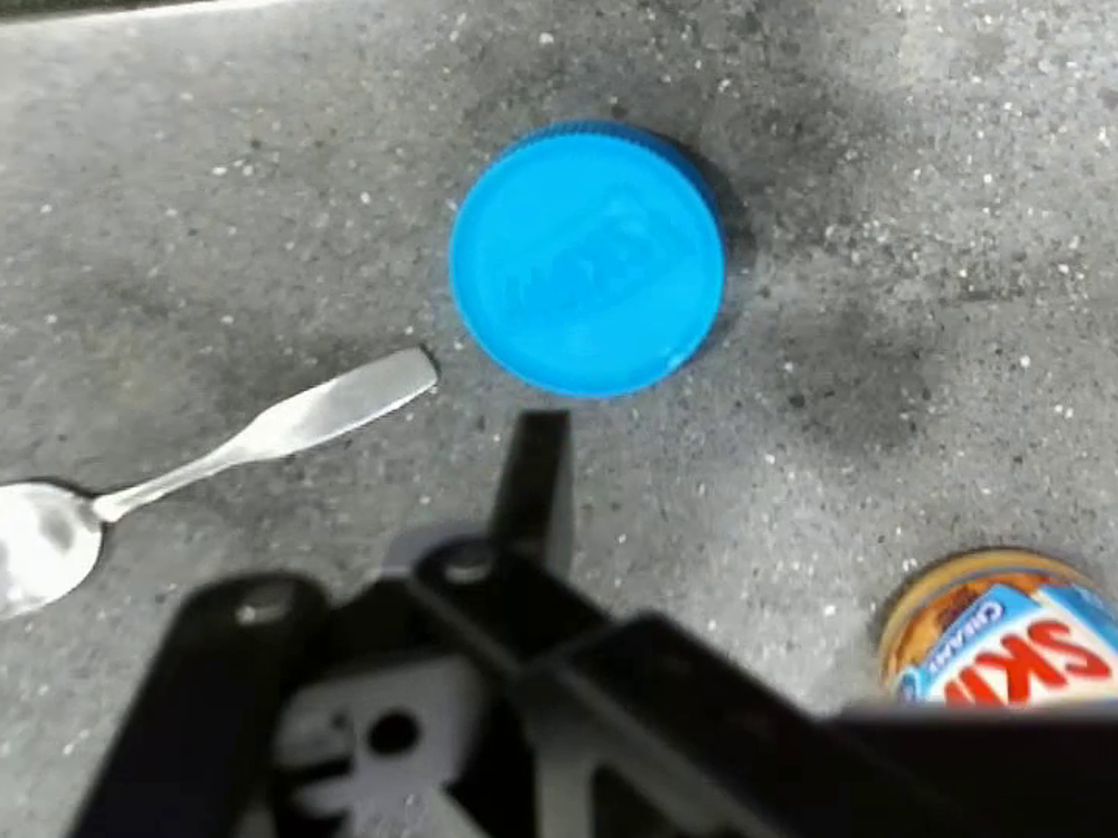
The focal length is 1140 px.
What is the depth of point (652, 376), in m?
0.302
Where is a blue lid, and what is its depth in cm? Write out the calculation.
Location: (586, 232)
Endpoints: (587, 121), (587, 396)
Span in pixels = 396 − 121 = 275 px
Real span ≈ 7.2 cm
Depth = focal length × real span ÷ span in pixels = 1140 × 7.2 ÷ 275 = 29.8 cm
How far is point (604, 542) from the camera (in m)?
0.342
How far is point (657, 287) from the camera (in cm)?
29.5
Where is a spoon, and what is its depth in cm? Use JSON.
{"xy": [0, 560], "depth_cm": 33.3}
